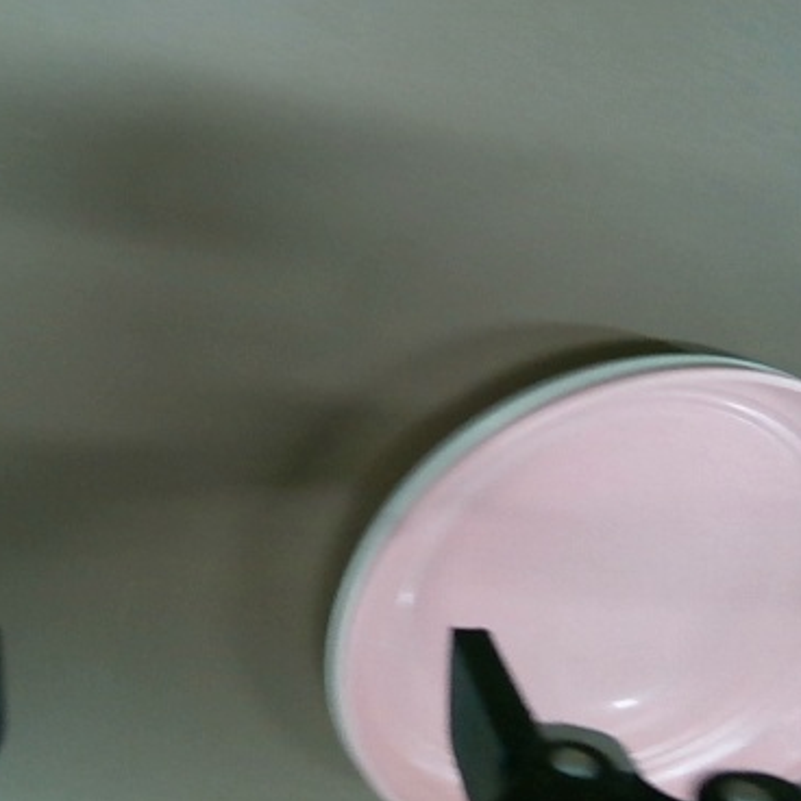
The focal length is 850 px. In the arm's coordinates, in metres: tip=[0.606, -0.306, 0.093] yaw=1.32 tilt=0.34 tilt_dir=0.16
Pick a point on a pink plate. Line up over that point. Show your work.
Pink plate: at (686, 543)
Going straight down, the gripper lands at: (196, 413)
Offset right in the image ≈ 0.160 m
Offset up in the image ≈ -0.056 m
Image right, in the arm's axes = (cos(yaw), sin(yaw)) = (cos(1.32), sin(1.32)) = (0.248, 0.969)
Image up, in the arm's axes = (-sin(yaw), cos(yaw)) = (-0.969, 0.248)
Move = offset right × image right + offset up × image up = 0.160 × (0.248, 0.969) + (-0.056) × (-0.969, 0.248) = (0.094, 0.141) m
Target = tip + move = (0.606, -0.306) + (0.094, 0.141) = (0.700, -0.165) m
Length of the move = √(0.094² + 0.141²) = 0.169 m
Lined up before the move (within 0.02 m)? 0.169 ≥ 0.02, so no
